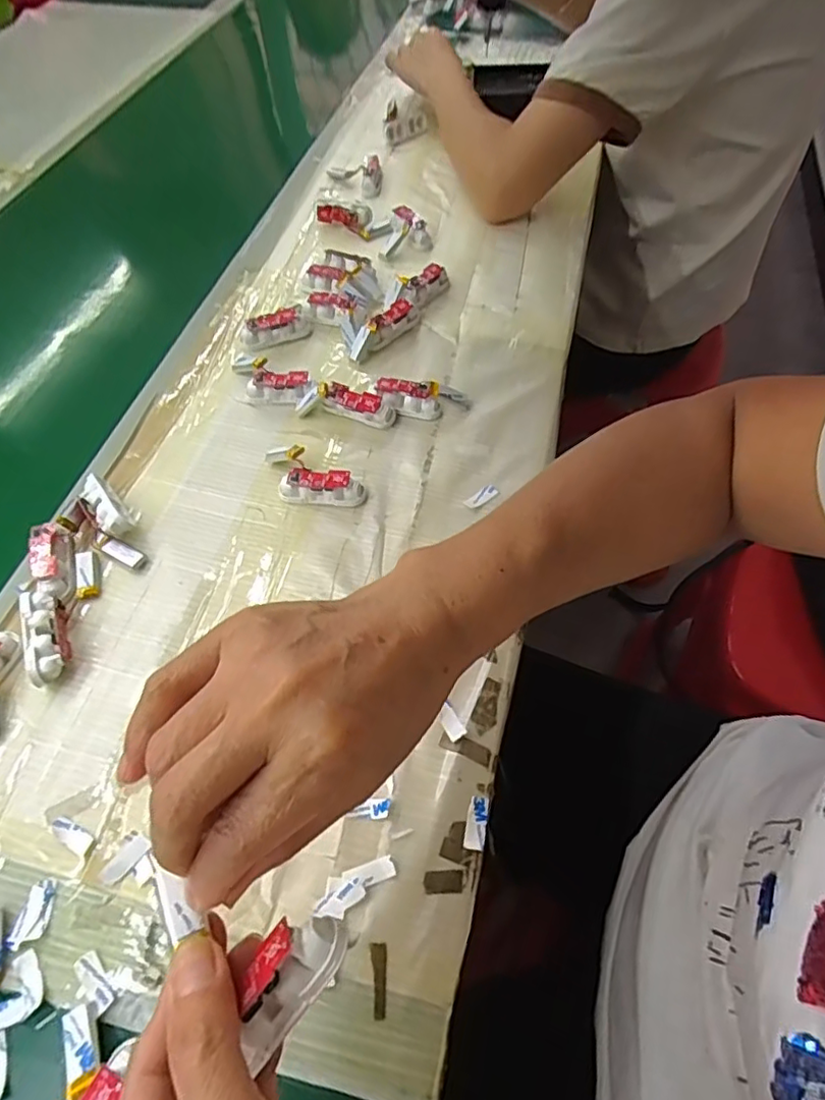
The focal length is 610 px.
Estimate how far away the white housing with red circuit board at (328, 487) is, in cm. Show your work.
Endpoints: (279, 484), (367, 492)
Actual size: about 6.4 cm
Apparent size = sqrt((367 - 279)^2 + (492 - 484)^2) = 88 px
Depth = focal length * actual size / apparent size = 610 * 6.4 / 88 = 44.4 cm
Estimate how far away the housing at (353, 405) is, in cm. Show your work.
Endpoints: (319, 392), (396, 417)
Actual size: about 6.4 cm
Apparent size = sqrt((396 - 319)^2 + (417 - 392)^2) = 81 px
Depth = focal length * actual size / apparent size = 610 * 6.4 / 81 = 48.2 cm
